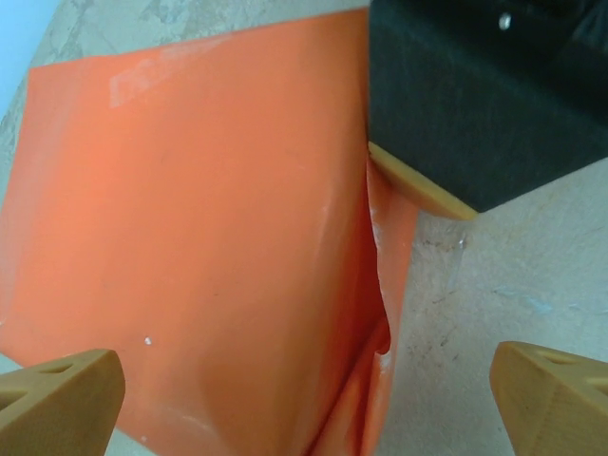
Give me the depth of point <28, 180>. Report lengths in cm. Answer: It's roughly 17.5 centimeters from the lens.
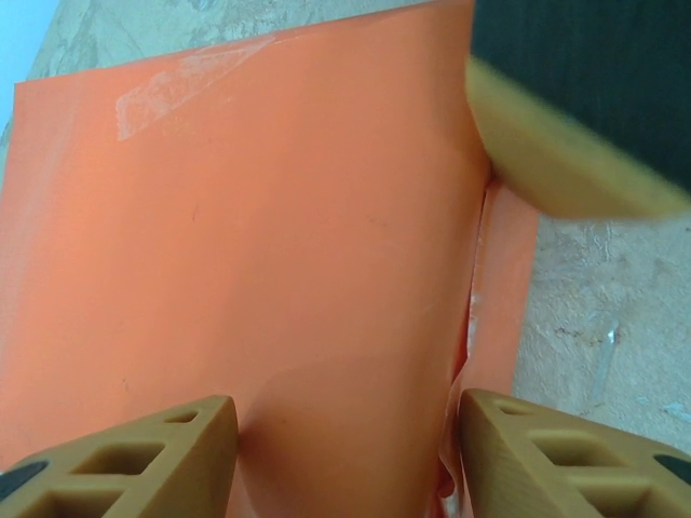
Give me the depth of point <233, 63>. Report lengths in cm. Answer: It's roughly 11.6 centimeters from the lens.
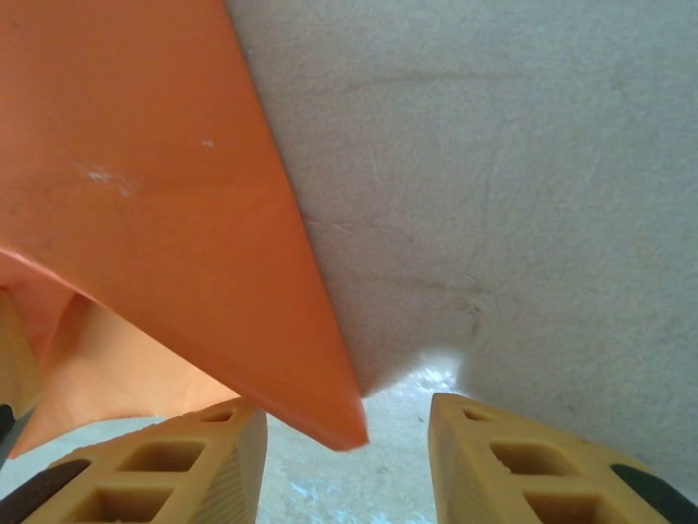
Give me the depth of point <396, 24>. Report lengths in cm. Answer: It's roughly 8.7 centimeters from the lens.
